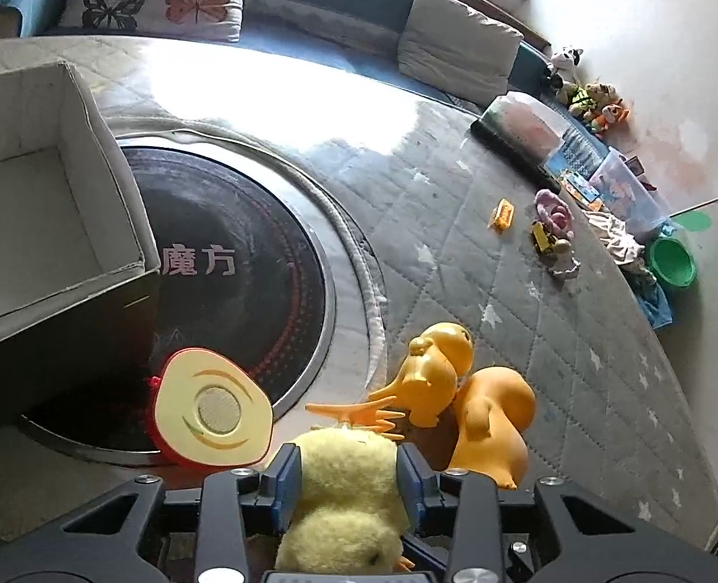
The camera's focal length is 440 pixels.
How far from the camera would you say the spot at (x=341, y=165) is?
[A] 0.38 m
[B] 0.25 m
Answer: A
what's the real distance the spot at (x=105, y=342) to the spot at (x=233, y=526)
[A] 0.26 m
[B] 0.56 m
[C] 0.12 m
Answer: C
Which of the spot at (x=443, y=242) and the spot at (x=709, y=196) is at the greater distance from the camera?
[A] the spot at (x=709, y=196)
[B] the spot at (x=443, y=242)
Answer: A
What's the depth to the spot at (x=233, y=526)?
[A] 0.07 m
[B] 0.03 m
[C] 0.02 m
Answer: A
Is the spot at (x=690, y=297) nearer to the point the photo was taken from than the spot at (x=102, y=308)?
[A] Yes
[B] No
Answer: B
